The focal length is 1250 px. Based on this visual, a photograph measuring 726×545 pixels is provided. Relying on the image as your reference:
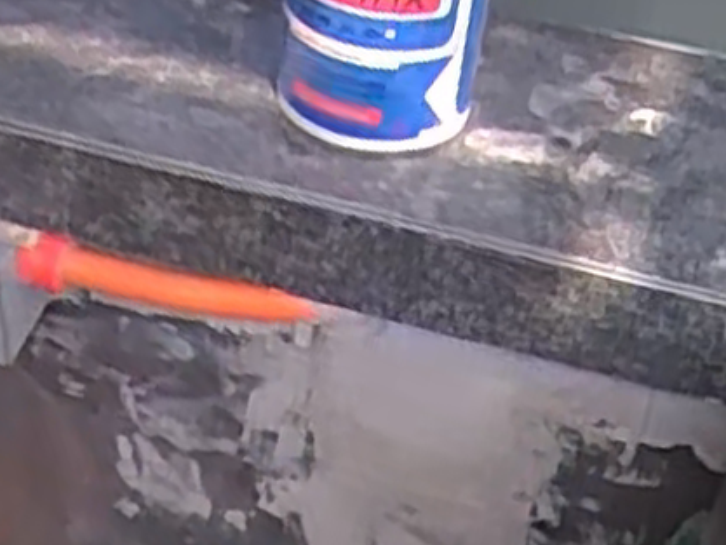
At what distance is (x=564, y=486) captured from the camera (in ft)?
2.398

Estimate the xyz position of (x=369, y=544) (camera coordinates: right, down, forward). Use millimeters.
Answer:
(5, 180, 815)

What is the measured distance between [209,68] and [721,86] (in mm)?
288

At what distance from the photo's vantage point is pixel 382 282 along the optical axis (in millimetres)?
628

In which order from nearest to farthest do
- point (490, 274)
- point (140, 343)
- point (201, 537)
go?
point (490, 274) → point (140, 343) → point (201, 537)

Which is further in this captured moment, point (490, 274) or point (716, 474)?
point (716, 474)

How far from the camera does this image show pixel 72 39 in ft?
2.232

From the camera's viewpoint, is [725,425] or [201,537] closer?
[725,425]

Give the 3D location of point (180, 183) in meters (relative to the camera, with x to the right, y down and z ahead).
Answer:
(-0.090, -0.043, 0.621)

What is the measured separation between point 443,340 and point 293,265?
93 mm

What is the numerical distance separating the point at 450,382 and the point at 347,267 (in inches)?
4.30

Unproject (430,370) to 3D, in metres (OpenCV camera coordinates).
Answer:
(0.038, 0.054, 0.690)

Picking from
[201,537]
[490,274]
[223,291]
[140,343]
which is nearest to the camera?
[490,274]

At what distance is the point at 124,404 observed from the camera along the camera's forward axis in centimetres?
78.3

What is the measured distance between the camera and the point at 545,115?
2.233 feet

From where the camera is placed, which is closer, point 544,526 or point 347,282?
point 347,282

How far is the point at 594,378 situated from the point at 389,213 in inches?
6.05

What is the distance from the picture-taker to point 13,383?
0.800 m

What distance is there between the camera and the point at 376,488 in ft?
2.522

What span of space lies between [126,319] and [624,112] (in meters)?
0.307

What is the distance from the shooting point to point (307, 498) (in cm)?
79.9

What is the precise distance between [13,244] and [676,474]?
0.386m

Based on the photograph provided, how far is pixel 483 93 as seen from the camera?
0.680m
